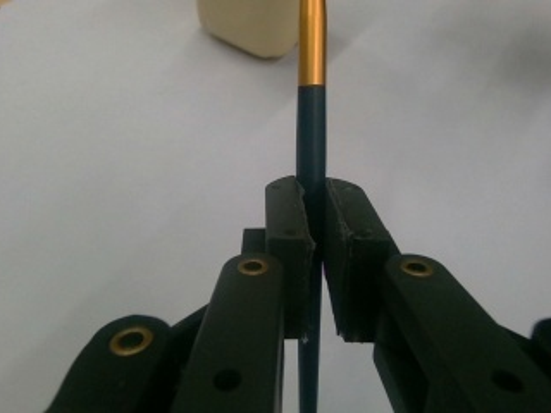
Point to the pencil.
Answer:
[309,110]

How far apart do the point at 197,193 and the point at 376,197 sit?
11.0 centimetres

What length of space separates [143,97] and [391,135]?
17.5 centimetres

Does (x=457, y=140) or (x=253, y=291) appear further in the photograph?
(x=457, y=140)

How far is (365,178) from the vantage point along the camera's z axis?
240 millimetres

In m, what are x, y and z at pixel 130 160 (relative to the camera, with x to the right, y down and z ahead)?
(-0.089, -0.028, 0.229)

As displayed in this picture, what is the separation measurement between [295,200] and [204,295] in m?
0.117

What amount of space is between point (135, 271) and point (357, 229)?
148 mm

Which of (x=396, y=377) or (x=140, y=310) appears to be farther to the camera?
(x=140, y=310)

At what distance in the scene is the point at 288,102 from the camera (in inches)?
10.62

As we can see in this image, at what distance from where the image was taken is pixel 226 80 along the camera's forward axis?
27.6 cm

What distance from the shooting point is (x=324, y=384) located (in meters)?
0.173

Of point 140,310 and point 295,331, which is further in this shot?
point 140,310

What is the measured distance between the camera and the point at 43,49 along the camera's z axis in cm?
27.5

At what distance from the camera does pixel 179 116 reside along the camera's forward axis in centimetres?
25.3

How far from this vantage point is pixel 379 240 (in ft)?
0.246

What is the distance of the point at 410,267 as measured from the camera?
0.239 ft

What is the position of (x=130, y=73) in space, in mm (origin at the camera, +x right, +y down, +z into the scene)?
(-106, -97, 270)
